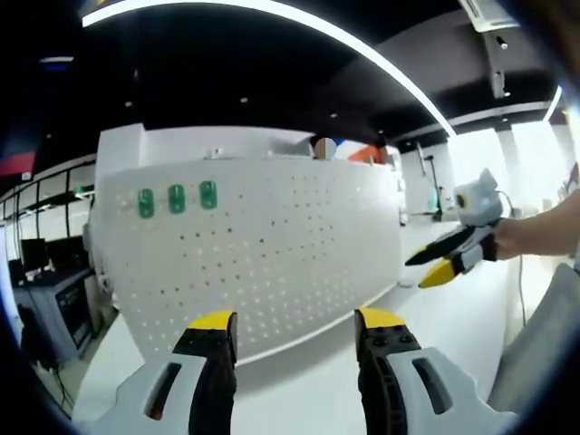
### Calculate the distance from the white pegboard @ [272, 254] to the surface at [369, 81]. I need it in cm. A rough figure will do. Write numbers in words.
Three hundred one centimetres.

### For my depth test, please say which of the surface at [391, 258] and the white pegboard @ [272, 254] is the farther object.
The surface at [391, 258].

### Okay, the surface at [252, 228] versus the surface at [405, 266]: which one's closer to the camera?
The surface at [252, 228].

